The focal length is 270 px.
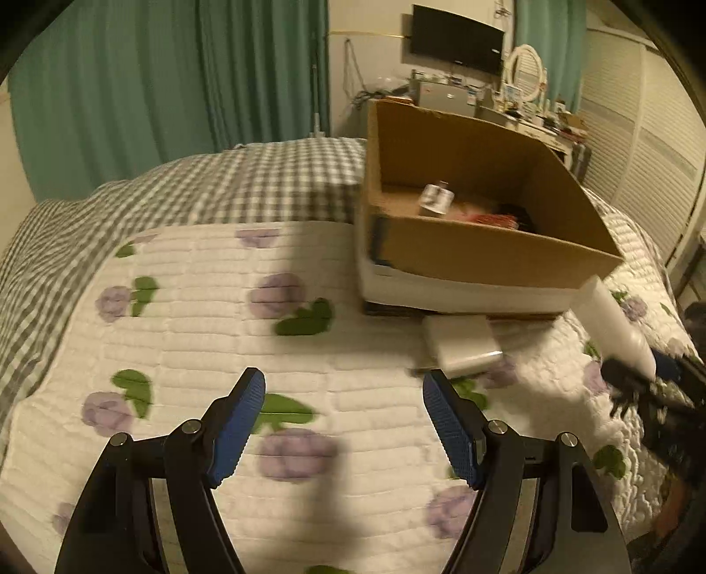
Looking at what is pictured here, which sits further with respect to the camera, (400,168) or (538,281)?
(400,168)

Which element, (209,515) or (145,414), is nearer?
(209,515)

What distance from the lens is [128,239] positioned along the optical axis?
23.0 centimetres

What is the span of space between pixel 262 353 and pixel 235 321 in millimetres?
35

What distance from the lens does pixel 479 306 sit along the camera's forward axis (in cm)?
18.6

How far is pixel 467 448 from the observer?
67 millimetres

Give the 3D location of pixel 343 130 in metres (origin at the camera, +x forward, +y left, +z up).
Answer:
(1.759, -0.008, 1.289)

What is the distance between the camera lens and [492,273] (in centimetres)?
15.3

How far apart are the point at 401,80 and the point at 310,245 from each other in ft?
5.544

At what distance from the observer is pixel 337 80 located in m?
1.451

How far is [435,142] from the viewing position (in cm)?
25.1

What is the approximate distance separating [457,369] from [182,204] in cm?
34.1

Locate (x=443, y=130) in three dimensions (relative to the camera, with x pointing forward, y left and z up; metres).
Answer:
(0.238, -0.109, 0.186)

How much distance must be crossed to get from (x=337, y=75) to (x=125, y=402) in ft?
6.916

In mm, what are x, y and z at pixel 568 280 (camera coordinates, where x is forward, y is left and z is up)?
(154, -173, 16)

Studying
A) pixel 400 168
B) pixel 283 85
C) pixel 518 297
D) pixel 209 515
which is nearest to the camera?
pixel 209 515

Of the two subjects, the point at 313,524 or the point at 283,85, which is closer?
the point at 313,524

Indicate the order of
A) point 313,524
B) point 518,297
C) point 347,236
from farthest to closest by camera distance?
point 347,236
point 518,297
point 313,524

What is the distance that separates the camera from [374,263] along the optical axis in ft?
0.535

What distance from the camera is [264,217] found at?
264 mm

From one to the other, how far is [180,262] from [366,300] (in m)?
0.176

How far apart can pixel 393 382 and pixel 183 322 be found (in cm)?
16.9

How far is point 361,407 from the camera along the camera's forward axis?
17.2cm
